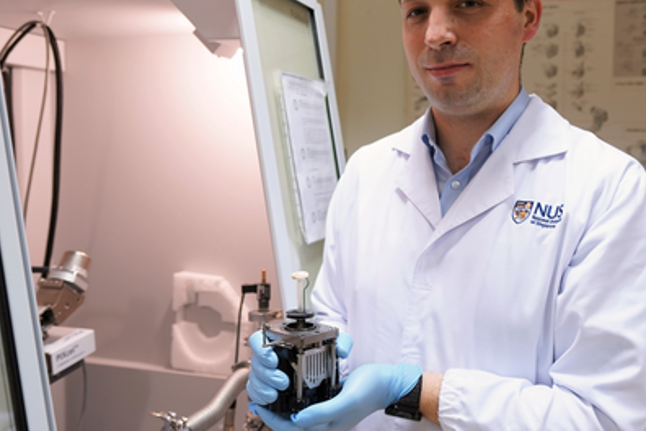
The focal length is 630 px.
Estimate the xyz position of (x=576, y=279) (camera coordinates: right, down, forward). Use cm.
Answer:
(37, 9, 90)

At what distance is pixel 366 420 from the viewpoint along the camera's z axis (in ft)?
3.60

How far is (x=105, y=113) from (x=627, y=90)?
1762mm

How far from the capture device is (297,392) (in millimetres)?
921

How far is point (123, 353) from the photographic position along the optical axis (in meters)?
2.00

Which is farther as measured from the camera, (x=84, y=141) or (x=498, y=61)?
(x=84, y=141)

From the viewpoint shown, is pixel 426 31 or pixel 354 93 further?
pixel 354 93

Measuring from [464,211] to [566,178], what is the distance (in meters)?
0.17

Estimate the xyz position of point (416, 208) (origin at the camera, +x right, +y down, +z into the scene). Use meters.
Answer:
(0.17, -0.01, 1.10)

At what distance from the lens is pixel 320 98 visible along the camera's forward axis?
5.08 feet

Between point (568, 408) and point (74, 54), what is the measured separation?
1.72 m

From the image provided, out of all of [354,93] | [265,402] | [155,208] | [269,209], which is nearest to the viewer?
[265,402]

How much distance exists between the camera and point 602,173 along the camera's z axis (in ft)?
3.15

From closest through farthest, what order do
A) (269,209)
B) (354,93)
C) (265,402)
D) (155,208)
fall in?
(265,402) → (269,209) → (155,208) → (354,93)

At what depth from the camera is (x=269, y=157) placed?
46.4 inches

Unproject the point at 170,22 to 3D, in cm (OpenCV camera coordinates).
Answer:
(-37, -47, 156)

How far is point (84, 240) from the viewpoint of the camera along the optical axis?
2.03 metres

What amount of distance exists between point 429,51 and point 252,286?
87 cm

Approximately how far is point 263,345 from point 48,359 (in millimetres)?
575

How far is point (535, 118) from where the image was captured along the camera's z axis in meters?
1.07

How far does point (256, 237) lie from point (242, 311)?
211 mm

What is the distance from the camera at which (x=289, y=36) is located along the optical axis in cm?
146

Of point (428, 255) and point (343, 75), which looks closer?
point (428, 255)
